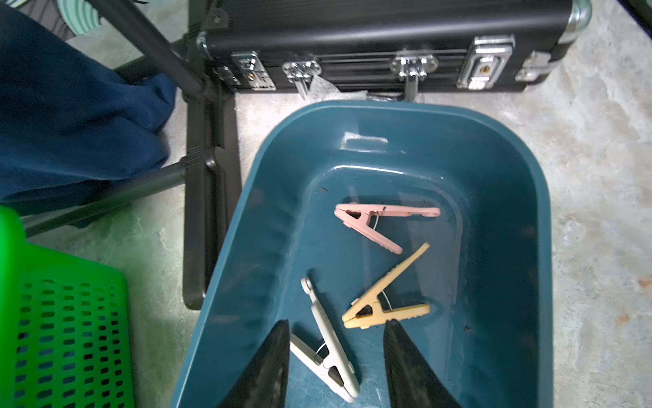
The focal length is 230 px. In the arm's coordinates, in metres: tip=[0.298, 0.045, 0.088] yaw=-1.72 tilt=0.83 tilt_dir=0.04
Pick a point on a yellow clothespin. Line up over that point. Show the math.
Yellow clothespin: pixel (372, 295)
Where the gripper would land: (354, 314)
Error right in the picture ≈ 0.013 m
Error up in the picture ≈ 0.012 m
Picture right, in the arm's axes = (cos(yaw), sin(yaw)) = (cos(-1.72), sin(-1.72)) = (-0.149, -0.989)
Picture up, in the arm's axes = (-sin(yaw), cos(yaw)) = (0.989, -0.149)
Move = error right · picture right + error up · picture up = 0.013 · (-0.149, -0.989) + 0.012 · (0.989, -0.149) = (0.010, -0.015) m
Target = tip + move = (0.298, 0.045) + (0.010, -0.015) = (0.308, 0.030) m
Length of the move = √(0.010² + (-0.015)²) = 0.018 m
Lined up before the move (within 0.02 m)? 0.018 < 0.02, so yes
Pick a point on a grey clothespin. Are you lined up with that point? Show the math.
Grey clothespin: pixel (328, 342)
Where the gripper would land: (354, 314)
Error right in the picture ≈ -0.018 m
Error up in the picture ≈ -0.017 m
Picture right, in the arm's axes = (cos(yaw), sin(yaw)) = (cos(-1.72), sin(-1.72)) = (-0.149, -0.989)
Picture up, in the arm's axes = (-sin(yaw), cos(yaw)) = (0.989, -0.149)
Move = error right · picture right + error up · picture up = -0.018 · (-0.149, -0.989) + (-0.017) · (0.989, -0.149) = (-0.014, 0.020) m
Target = tip + move = (0.298, 0.045) + (-0.014, 0.020) = (0.284, 0.065) m
Length of the move = √((-0.014)² + 0.020²) = 0.024 m
Lined up (within 0.02 m)? 0.024 ≥ 0.02, so no
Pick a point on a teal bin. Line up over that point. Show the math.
Teal bin: pixel (511, 176)
Where the gripper would land: (354, 314)
Error right in the picture ≈ 0.098 m
Error up in the picture ≈ 0.073 m
Picture right, in the arm's axes = (cos(yaw), sin(yaw)) = (cos(-1.72), sin(-1.72)) = (-0.149, -0.989)
Picture up, in the arm's axes = (-sin(yaw), cos(yaw)) = (0.989, -0.149)
Move = error right · picture right + error up · picture up = 0.098 · (-0.149, -0.989) + 0.073 · (0.989, -0.149) = (0.058, -0.108) m
Target = tip + move = (0.298, 0.045) + (0.058, -0.108) = (0.356, -0.063) m
Length of the move = √(0.058² + (-0.108)²) = 0.123 m
Lined up before the move (within 0.02 m)? 0.123 ≥ 0.02, so no
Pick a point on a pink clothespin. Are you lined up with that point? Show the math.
Pink clothespin: pixel (399, 211)
Where the gripper would land: (354, 314)
Error right in the picture ≈ 0.037 m
Error up in the picture ≈ 0.069 m
Picture right, in the arm's axes = (cos(yaw), sin(yaw)) = (cos(-1.72), sin(-1.72)) = (-0.149, -0.989)
Picture up, in the arm's axes = (-sin(yaw), cos(yaw)) = (0.989, -0.149)
Move = error right · picture right + error up · picture up = 0.037 · (-0.149, -0.989) + 0.069 · (0.989, -0.149) = (0.063, -0.047) m
Target = tip + move = (0.298, 0.045) + (0.063, -0.047) = (0.361, -0.002) m
Length of the move = √(0.063² + (-0.047)²) = 0.079 m
Lined up (within 0.02 m)? 0.079 ≥ 0.02, so no
